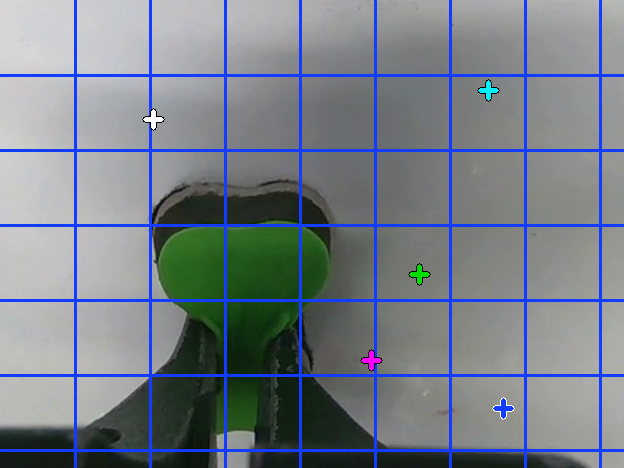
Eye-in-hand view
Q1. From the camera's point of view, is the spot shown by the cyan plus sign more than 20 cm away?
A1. No.

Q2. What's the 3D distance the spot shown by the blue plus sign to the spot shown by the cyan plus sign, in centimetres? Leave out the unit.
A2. 10.4

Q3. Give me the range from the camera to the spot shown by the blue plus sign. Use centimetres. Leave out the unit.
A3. 17.9

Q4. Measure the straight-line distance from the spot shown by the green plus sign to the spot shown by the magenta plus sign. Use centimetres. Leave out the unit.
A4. 3.5

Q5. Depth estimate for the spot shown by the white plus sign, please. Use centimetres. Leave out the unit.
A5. 13.1

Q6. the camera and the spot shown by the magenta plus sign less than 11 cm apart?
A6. No.

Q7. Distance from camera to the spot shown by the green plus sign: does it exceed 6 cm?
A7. Yes.

